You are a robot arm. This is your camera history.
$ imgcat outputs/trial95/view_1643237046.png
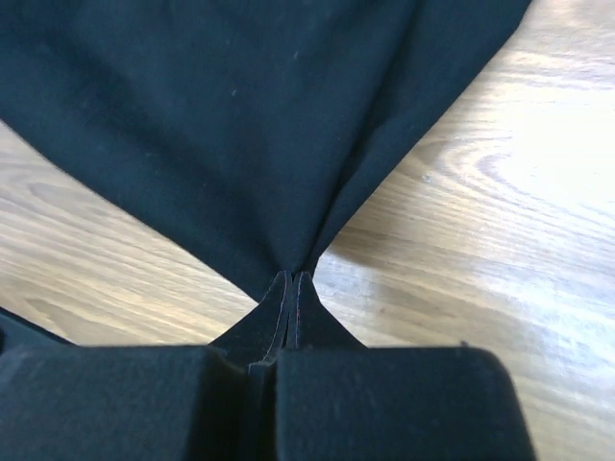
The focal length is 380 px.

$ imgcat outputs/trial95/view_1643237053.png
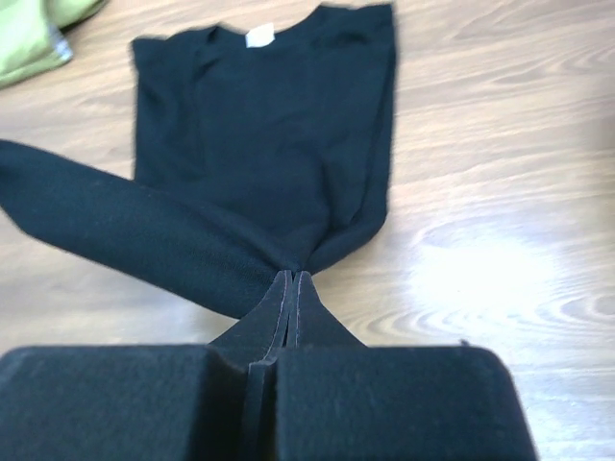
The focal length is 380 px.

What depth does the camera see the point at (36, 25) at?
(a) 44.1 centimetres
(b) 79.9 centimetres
(a)
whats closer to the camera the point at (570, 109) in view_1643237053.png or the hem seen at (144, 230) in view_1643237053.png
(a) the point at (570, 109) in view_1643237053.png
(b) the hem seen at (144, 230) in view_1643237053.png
(b)
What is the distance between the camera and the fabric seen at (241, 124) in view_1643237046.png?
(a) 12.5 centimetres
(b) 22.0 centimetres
(b)
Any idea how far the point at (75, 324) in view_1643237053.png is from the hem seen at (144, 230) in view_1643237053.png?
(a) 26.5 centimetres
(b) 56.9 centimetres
(a)
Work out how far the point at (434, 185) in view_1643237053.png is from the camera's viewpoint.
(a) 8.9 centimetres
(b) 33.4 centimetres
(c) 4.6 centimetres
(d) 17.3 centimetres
(b)
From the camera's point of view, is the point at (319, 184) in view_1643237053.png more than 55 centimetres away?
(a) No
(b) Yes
(a)
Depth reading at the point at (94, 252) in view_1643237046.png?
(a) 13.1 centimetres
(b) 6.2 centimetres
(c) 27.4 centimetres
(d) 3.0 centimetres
(c)
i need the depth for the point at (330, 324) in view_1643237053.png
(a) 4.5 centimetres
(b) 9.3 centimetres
(b)
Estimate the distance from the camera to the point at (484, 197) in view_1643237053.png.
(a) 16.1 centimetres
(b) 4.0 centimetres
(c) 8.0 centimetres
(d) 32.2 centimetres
(d)
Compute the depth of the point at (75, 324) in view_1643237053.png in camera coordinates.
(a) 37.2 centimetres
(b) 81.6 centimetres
(a)
